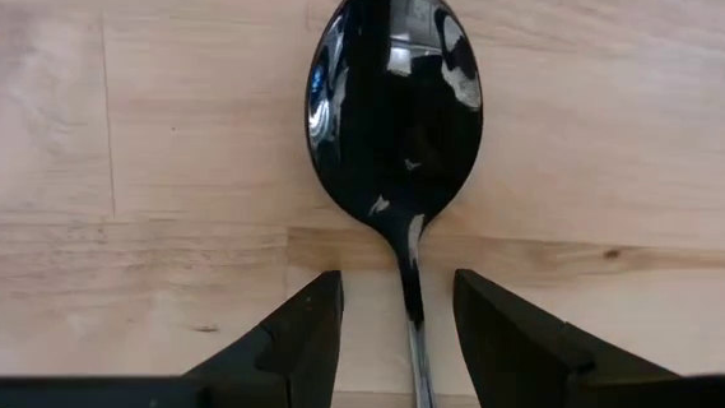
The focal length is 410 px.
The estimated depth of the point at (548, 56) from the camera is 10.2 cm.
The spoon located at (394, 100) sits 9.5 cm from the camera.
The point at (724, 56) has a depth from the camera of 10.5 cm.
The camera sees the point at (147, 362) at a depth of 11.4 cm.
